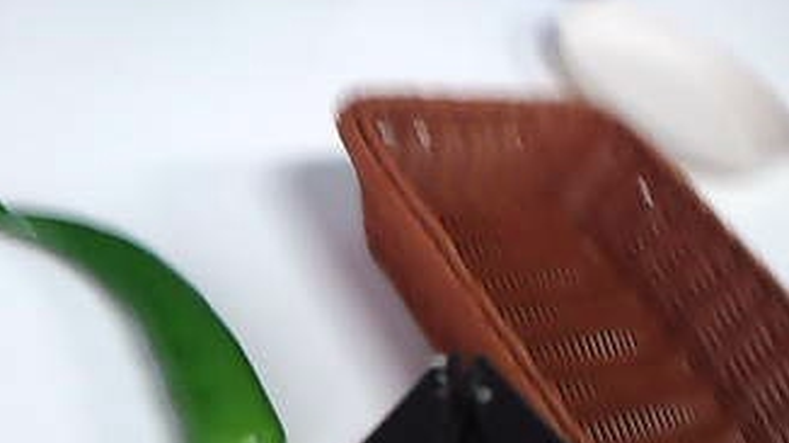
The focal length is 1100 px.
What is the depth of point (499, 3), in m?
0.81
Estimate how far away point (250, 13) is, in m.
0.64
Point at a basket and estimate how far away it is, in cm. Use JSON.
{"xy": [661, 320], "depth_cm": 53.5}
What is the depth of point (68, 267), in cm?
43.6
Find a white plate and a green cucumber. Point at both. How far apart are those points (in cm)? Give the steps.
White plate: pixel (674, 83), depth ≈ 83.1 cm
Green cucumber: pixel (165, 330), depth ≈ 39.9 cm
Difference across the image ≈ 29.6 cm
Depth difference = 83.1 − 39.9 = 43.2 cm
Total distance = √(difference across the image² + depth difference²) = √(29.6² + 43.2²) = 52.4 cm
